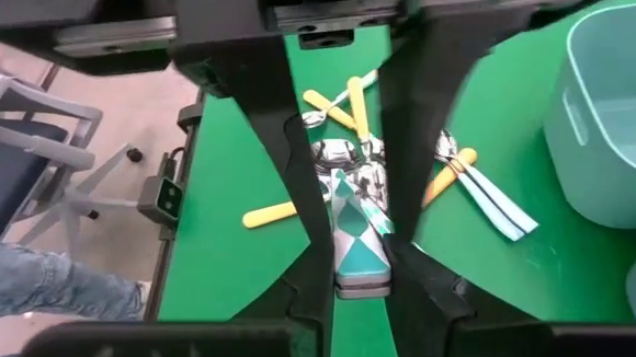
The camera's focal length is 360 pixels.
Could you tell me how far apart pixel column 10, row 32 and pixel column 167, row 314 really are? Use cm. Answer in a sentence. A string stretched from pixel column 10, row 32 to pixel column 167, row 314 would measure 35.9 centimetres.
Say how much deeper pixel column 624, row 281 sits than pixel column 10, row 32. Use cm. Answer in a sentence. Along the optical axis, pixel column 624, row 281 is offset behind pixel column 10, row 32 by 22.3 centimetres.
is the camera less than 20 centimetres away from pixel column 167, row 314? No
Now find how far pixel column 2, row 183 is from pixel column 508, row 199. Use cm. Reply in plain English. Straight-line distance, pixel column 508, row 199 to pixel column 2, row 183: 124.7 centimetres.
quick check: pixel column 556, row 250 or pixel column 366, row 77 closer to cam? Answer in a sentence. Looking at pixel column 556, row 250 and pixel column 366, row 77, what sits nearer the lens is pixel column 556, row 250.
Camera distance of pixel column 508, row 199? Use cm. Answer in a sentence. Pixel column 508, row 199 has a depth from the camera of 35.7 centimetres.
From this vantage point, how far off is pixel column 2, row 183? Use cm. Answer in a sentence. Pixel column 2, row 183 appears at a camera distance of 99.3 centimetres.
